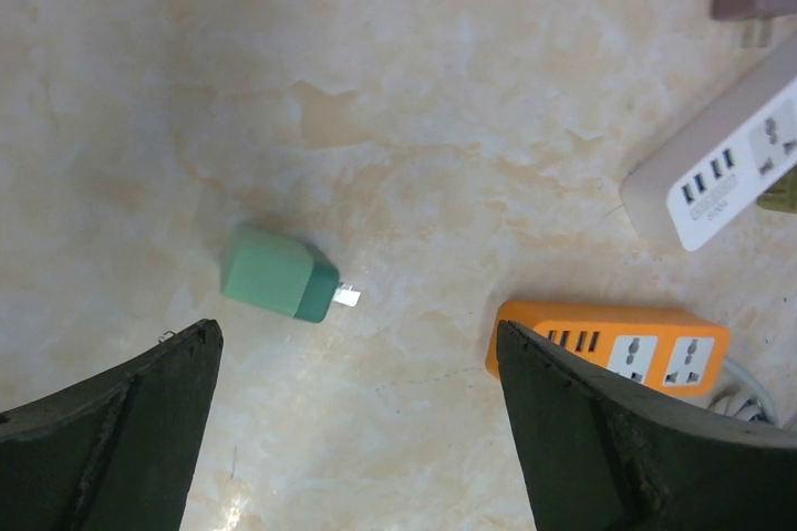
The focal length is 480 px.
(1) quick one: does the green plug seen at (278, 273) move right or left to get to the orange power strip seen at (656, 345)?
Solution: Right.
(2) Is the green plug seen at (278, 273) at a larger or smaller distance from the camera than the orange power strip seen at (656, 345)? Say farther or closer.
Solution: Closer.
